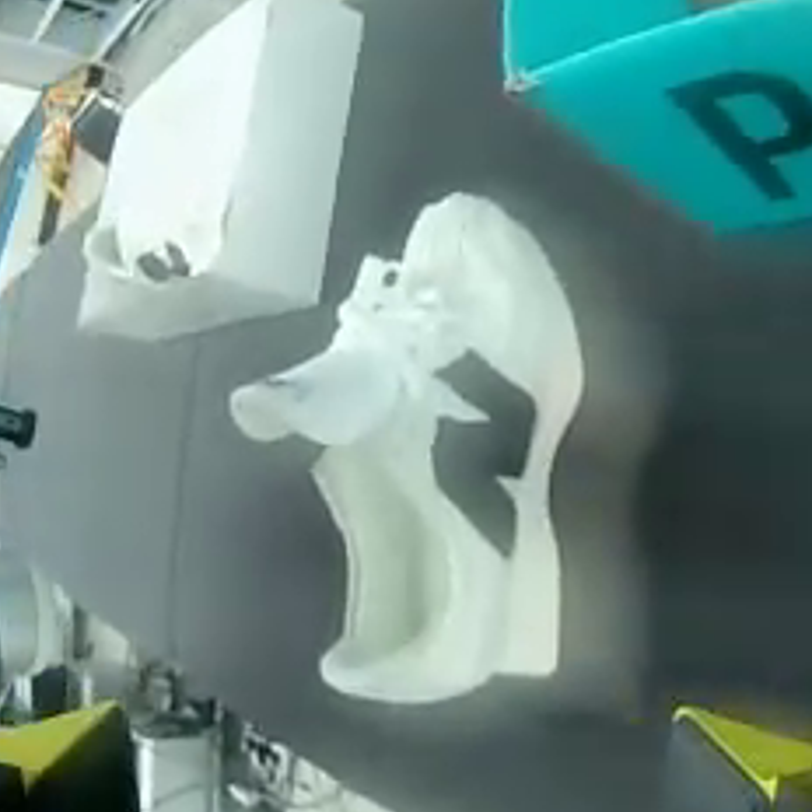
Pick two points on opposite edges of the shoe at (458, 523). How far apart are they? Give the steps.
True span ≈ 24.2 cm
Opposite edges: (364, 259), (512, 674)
Span in the image = sqrt((512 - 364)^2 + (674 - 259)^2) = 441 px
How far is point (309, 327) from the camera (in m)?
0.607
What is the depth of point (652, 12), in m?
0.318
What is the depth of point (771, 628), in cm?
30.3
